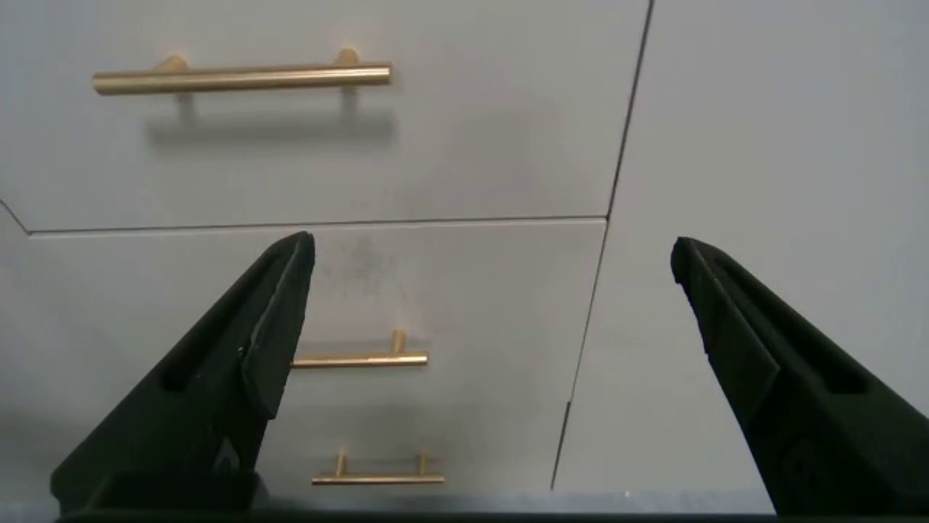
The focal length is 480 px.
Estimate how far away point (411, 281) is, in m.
0.393
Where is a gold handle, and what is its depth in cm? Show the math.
Location: (169, 79)
Endpoints: (93, 77), (390, 66)
Size in the image = sqrt((390 - 93)**2 + (77 - 66)**2) = 297 px
True size ~ 15.0 cm
Distance = focal length * true size / size in the image = 480 * 15.0 / 297 = 24.2 cm
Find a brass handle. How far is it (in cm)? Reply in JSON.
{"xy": [340, 478], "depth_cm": 59.1}
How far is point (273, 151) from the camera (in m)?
0.305
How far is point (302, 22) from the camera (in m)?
0.254
